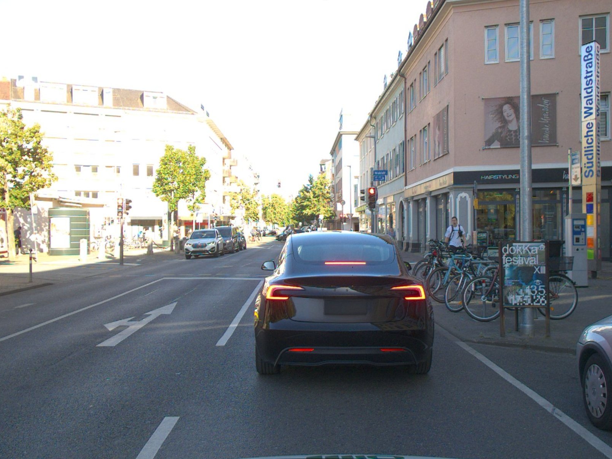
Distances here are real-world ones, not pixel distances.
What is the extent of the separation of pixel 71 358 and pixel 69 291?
9.72 m

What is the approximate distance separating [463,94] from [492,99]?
1305 millimetres

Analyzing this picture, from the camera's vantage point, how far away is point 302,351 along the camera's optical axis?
5673 mm

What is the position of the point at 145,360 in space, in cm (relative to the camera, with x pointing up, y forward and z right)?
(-144, 717, -184)

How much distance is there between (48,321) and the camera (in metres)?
10.7

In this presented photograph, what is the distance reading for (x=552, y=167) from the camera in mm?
25755

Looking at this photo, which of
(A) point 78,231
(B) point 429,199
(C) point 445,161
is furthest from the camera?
(A) point 78,231

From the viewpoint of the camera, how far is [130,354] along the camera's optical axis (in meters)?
7.57

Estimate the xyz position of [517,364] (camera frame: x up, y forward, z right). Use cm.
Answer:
(-143, 682, 235)

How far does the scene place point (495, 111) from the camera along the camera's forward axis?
2664 cm

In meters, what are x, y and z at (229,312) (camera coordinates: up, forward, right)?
(-1.44, 11.31, -1.39)

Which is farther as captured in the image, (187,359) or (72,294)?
(72,294)

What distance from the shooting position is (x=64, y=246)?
120ft

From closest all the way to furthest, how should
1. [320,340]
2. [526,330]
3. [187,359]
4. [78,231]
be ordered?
[320,340], [187,359], [526,330], [78,231]

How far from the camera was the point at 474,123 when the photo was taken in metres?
26.9

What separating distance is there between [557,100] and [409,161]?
13.8 meters

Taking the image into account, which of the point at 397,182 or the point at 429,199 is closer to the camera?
the point at 429,199

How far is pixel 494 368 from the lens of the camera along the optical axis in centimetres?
664

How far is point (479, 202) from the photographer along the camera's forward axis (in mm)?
27164

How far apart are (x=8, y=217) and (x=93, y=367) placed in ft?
120

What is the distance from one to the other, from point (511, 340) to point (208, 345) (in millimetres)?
4002

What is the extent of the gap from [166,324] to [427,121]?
25681 mm

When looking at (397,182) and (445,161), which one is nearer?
(445,161)
